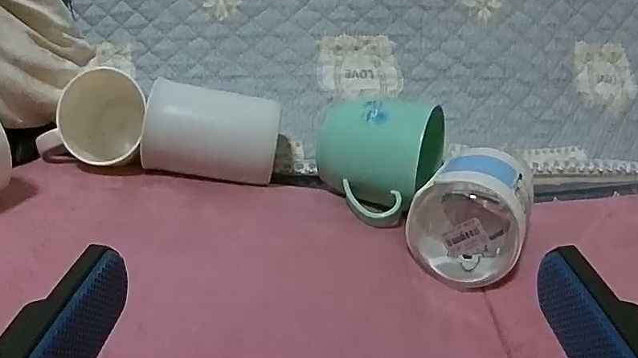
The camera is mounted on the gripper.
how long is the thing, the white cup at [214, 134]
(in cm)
Measured along its longest side, the white cup at [214, 134] is about 10.8 centimeters.
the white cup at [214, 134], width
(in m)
A grasp on the white cup at [214, 134] requires a jaw opening of about 0.071 meters.
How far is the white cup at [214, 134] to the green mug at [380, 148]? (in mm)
The segment joining the white cup at [214, 134] and the green mug at [380, 148] has a length of 131 millimeters.
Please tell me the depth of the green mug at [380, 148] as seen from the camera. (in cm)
From the viewpoint of this photo, the green mug at [380, 148] is 37.3 centimeters away.
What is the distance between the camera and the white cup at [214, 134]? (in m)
From where the picture was taken, the white cup at [214, 134] is about 0.387 meters away.
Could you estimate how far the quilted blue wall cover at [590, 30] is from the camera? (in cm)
From where the picture was taken, the quilted blue wall cover at [590, 30] is about 52.5 centimeters away.
